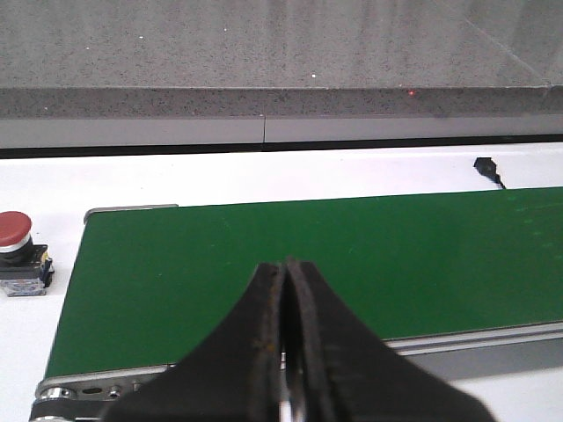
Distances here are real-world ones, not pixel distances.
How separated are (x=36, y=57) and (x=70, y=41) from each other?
0.060 meters

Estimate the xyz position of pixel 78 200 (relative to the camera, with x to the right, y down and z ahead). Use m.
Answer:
(-0.231, 0.011, 0.492)

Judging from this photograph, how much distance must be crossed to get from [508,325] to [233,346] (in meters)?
0.308

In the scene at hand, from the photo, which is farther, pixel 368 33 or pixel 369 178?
pixel 368 33

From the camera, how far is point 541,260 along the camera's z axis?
0.370m

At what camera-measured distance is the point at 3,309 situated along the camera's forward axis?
15.00 inches

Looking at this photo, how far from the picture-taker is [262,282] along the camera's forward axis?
0.336ft

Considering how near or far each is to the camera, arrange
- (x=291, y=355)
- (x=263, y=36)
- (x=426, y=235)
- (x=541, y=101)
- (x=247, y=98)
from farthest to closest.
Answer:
(x=263, y=36) → (x=541, y=101) → (x=247, y=98) → (x=426, y=235) → (x=291, y=355)

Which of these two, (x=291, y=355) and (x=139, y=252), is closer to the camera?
(x=291, y=355)

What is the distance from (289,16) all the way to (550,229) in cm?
52.8

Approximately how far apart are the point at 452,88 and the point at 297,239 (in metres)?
0.330

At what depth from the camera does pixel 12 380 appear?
13.17 inches

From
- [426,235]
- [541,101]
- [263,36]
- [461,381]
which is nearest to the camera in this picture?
[461,381]

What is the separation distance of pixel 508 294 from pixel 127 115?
0.448 metres

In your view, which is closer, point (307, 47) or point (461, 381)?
point (461, 381)

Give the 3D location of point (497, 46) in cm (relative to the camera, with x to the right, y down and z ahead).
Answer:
(33.6, -22.7, 68.0)

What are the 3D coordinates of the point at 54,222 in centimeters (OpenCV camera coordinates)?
(-24.3, 3.3, 46.4)

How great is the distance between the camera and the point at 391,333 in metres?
0.308

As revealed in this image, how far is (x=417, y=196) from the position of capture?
1.400 ft

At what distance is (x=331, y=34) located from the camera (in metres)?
0.683

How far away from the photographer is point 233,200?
20.10 inches

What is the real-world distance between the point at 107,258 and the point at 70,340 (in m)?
0.071

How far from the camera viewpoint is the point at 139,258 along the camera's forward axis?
0.347 meters
